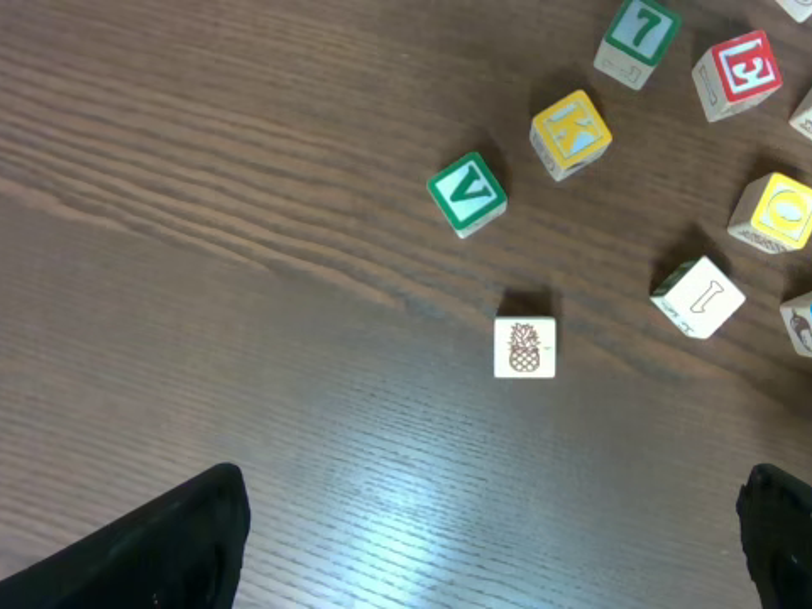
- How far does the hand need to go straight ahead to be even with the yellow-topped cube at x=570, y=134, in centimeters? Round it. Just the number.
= 21
